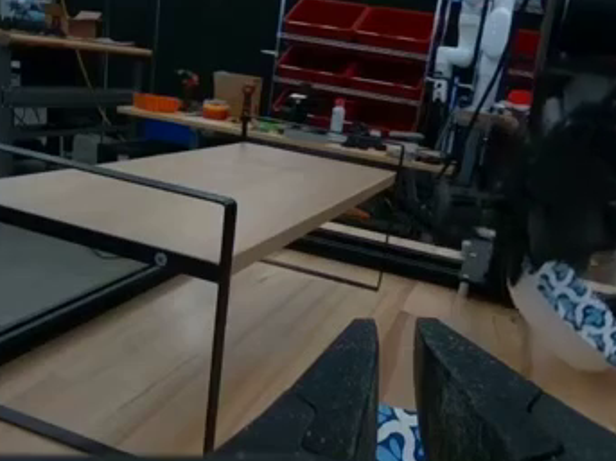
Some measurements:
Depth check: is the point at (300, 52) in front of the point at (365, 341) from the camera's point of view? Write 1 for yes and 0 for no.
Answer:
0
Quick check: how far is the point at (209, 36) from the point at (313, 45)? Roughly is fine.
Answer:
approximately 0.88 meters
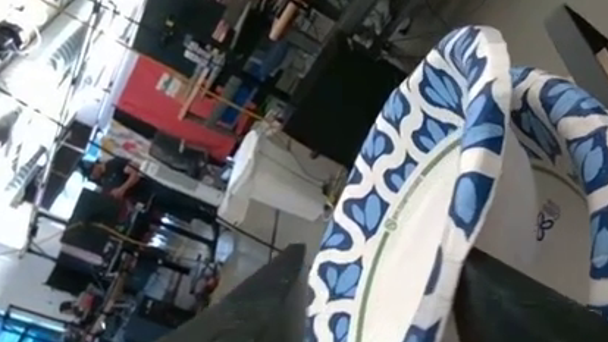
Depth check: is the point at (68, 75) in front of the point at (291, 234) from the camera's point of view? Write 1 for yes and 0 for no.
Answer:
0
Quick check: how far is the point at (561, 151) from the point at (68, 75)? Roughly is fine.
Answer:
approximately 5.31 meters
